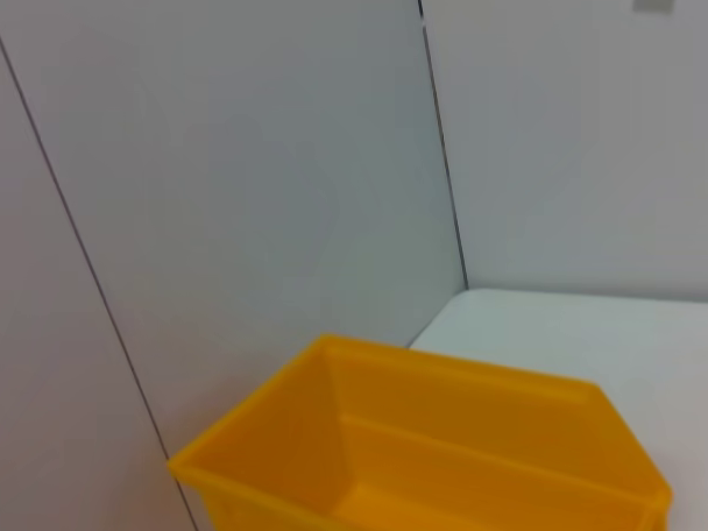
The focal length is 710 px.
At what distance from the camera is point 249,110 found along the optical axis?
482 millimetres

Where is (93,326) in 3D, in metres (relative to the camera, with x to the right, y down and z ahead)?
(-0.144, 0.034, 0.394)

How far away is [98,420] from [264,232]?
0.170 metres

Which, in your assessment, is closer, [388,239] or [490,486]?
[490,486]

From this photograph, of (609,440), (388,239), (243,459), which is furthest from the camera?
(388,239)

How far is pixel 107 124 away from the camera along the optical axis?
396 mm

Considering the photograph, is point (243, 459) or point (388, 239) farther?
point (388, 239)

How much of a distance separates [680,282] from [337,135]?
339mm

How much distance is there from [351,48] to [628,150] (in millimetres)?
252

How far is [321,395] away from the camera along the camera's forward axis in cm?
45.7

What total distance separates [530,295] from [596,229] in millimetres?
90

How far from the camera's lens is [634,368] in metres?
0.559

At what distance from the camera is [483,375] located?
0.389 m

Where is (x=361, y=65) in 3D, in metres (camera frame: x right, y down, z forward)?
(0.006, -0.163, 0.581)

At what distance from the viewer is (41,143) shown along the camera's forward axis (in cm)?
36.6

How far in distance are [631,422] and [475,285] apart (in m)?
0.272

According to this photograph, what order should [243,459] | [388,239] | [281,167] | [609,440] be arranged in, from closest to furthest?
1. [609,440]
2. [243,459]
3. [281,167]
4. [388,239]

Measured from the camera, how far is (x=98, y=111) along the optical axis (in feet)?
1.281

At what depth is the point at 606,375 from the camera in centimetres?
55.8

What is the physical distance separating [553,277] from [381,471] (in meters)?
0.314

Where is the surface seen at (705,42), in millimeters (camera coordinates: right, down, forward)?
(267, -170, 549)

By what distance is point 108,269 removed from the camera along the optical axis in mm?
400

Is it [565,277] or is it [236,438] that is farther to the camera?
[565,277]
